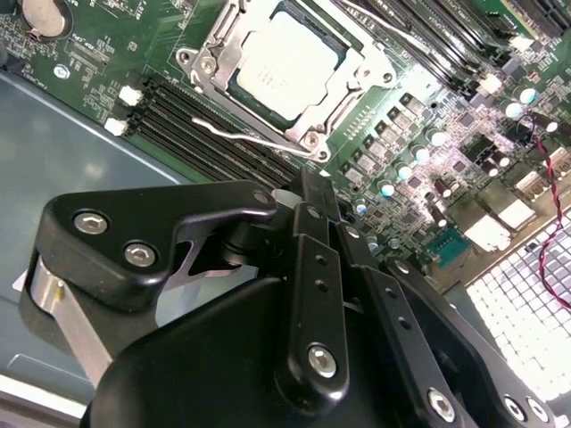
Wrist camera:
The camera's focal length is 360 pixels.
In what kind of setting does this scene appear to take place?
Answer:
The scene appears to be a workspace where a robotic gripper is positioned over exposed computer hardware.
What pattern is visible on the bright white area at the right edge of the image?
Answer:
A grid of dark lines
Report the depth value at the point at <362, 409>. I need it in cm. Reply in plain English.
Answer:
The point at <362, 409> sits about 6.4 cm away.
Roughly how far is the point at <538, 337> from the cpu seen at <287, 63> in the actual scene in cm? Reply in plain English.
Answer:
Around 18.3 cm.
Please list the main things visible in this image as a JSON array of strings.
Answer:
["green circuit board", "processor in a metal socket frame", "black memory slots", "coin cell battery", "black robotic gripper", "metal screws", "red and black twisted wires"]
